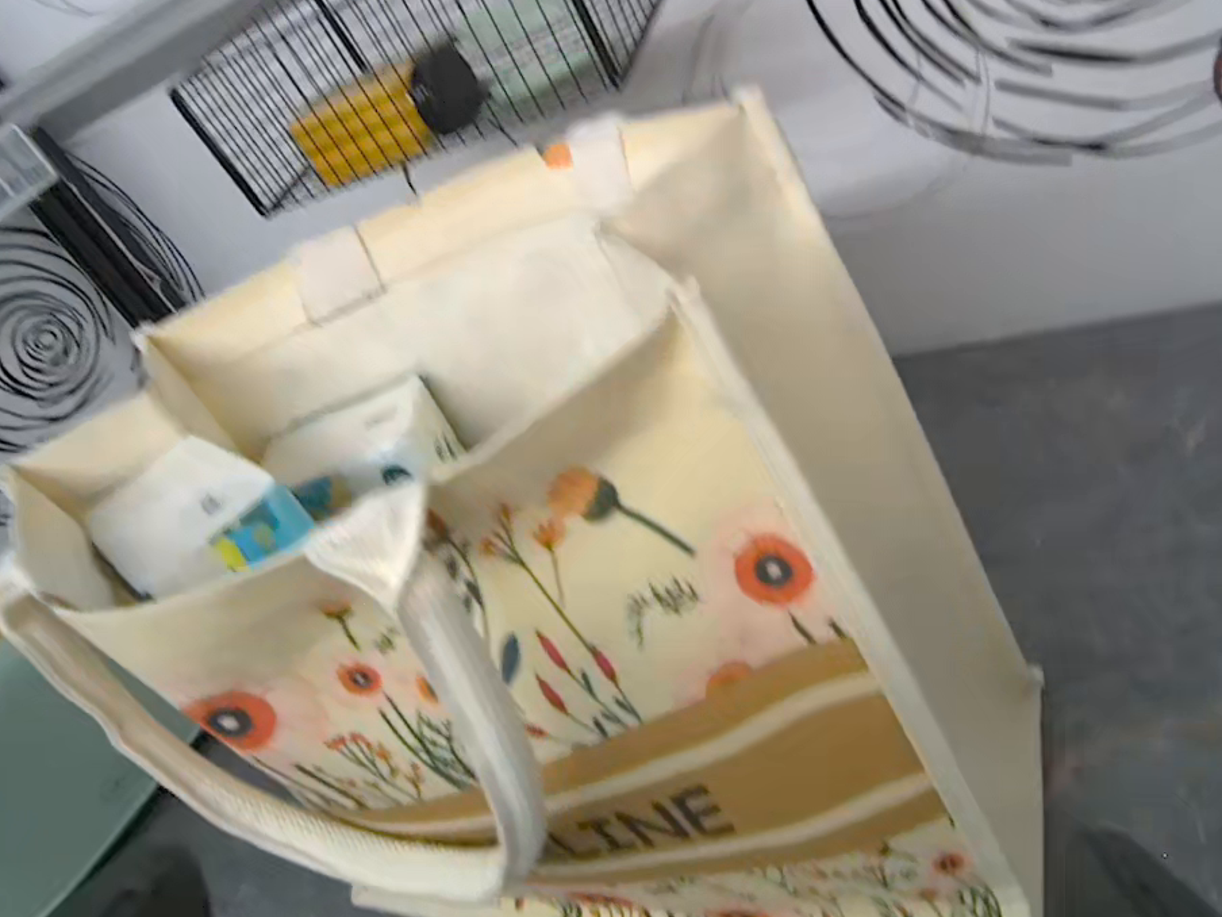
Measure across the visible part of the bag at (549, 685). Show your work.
Physical span ~ 29.8 cm
Endpoints: (235, 833), (949, 499)
Apparent span = sqrt((949 - 235)**2 + (833 - 499)**2) = 788 px
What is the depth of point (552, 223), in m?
0.421
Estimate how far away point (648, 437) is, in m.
0.249
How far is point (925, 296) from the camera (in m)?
0.655
